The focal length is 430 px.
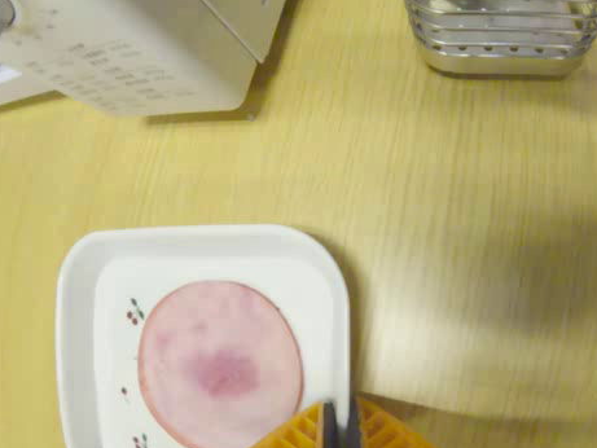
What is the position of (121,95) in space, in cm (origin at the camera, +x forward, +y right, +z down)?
(16.2, -7.8, -6.4)

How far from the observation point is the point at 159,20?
0.114 meters

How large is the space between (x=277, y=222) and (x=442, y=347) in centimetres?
8.9

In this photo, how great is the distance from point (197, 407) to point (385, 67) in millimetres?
187

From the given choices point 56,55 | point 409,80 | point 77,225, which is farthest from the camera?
point 77,225

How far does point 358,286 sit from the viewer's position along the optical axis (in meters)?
0.157

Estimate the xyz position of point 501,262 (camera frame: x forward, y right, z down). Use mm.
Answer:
(140, 75, 15)

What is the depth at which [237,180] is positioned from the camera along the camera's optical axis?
188mm

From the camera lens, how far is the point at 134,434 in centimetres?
16.7

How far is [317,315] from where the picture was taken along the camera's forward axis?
15.2cm

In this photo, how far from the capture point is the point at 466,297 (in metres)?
0.142

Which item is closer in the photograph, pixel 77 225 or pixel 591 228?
pixel 591 228

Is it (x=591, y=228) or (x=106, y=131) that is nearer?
(x=591, y=228)

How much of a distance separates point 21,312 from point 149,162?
0.147 meters

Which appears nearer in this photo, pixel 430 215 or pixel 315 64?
pixel 430 215

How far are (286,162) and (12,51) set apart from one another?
0.132 meters

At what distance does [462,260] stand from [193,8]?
0.144 metres

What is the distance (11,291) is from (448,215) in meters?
0.277

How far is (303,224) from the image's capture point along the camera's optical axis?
171 mm

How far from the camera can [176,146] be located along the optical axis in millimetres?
207

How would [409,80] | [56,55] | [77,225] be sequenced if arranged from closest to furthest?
1. [56,55]
2. [409,80]
3. [77,225]

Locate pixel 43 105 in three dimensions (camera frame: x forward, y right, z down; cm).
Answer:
(27.4, -20.6, -11.0)

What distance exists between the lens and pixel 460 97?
158 millimetres
